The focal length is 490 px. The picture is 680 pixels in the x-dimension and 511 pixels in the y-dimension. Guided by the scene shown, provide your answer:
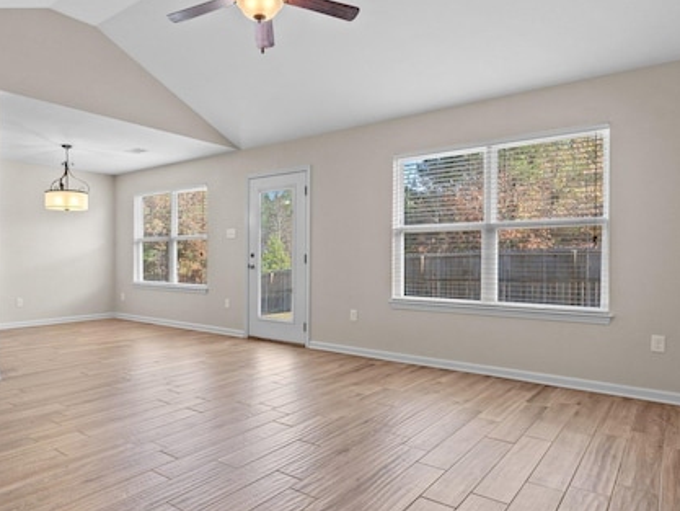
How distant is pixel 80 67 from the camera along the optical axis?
175 inches

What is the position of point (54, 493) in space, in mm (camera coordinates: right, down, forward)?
(-1264, 1057, 1965)

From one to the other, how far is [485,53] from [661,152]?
1487 mm

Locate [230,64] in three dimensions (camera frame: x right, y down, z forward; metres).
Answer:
(-1.11, -1.89, 4.84)

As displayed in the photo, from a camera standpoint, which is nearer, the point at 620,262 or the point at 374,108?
the point at 620,262

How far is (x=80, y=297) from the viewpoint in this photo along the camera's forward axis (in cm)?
755

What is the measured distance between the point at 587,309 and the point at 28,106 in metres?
5.22

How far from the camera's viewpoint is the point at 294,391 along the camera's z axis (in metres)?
3.86

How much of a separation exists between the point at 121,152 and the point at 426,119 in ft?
13.0

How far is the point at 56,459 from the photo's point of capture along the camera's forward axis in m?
2.31

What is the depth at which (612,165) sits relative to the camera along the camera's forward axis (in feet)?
13.8

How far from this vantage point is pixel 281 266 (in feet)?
20.1

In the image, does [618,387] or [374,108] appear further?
[374,108]

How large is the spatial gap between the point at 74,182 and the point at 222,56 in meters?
4.21

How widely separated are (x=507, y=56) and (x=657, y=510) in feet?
10.7

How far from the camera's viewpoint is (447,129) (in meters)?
4.98

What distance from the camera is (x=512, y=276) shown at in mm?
4685

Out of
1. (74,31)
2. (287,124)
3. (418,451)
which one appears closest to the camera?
(418,451)

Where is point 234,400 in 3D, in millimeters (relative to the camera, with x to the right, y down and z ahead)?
(-799, 1084, 3524)

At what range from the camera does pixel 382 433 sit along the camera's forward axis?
297cm

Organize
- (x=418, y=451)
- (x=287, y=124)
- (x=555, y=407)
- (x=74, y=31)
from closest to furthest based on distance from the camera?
1. (x=418, y=451)
2. (x=555, y=407)
3. (x=74, y=31)
4. (x=287, y=124)

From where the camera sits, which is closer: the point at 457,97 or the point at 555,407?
the point at 555,407

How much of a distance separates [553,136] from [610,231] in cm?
91
